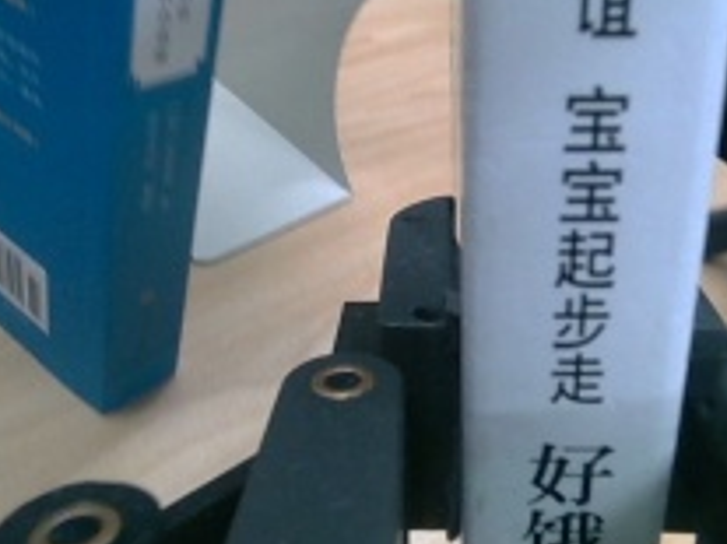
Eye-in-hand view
### Give me the depth of the white book located at (605, 222). Answer in centimeters. Digits only.
6.1

### Compute the norm of the vector from the spot at pixel (640, 307) to the white book located at (605, 222). Answer in centimeters. Digits only.
0.9

### Tell me how far into the scene the spot at pixel (29, 433) sits, measured from the camera. Answer in centimeters. Digits only.
23.5

### What is the depth value of the spot at pixel (574, 500) in centimeters? Digits only.
7.3

### Tell me whether the spot at pixel (384, 15) is closer to the camera than the spot at pixel (588, 419).
no

### What's the camera depth reading for the spot at pixel (215, 107) in centimeters? Digits only.
36.7

### Looking at this photo, what's the depth of the spot at pixel (145, 222) in centimeters? Digits only.
19.6

